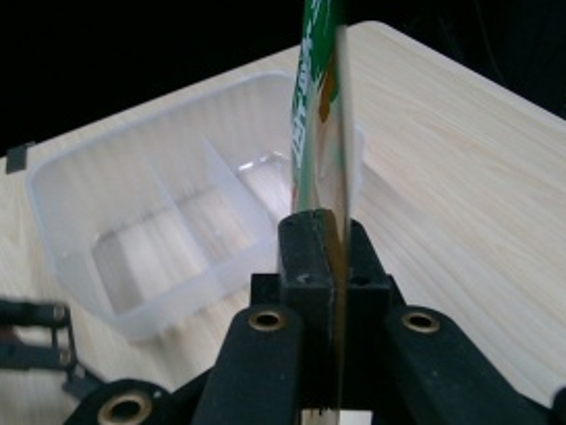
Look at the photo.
[INFO] the surface at <278, 193> depth from viewpoint: 428 mm
[INFO] the surface at <523, 119> depth from viewpoint: 476 mm
[INFO] the surface at <220, 148> depth from viewpoint: 425 mm
[INFO] the surface at <185, 258> depth from viewpoint: 386 mm
